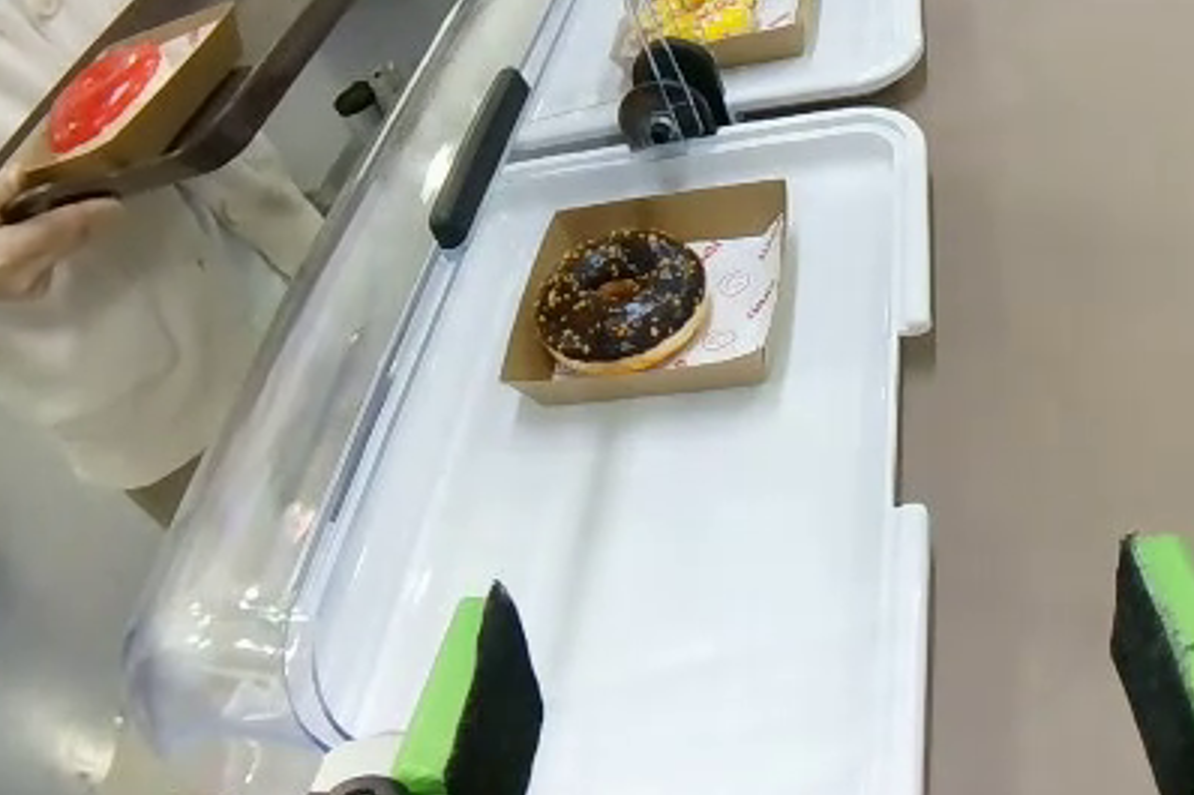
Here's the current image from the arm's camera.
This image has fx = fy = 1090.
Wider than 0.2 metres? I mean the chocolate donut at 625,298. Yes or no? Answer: No.
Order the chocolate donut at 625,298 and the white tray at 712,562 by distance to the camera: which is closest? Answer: The white tray.
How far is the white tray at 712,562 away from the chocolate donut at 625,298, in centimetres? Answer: About 15.7 centimetres.
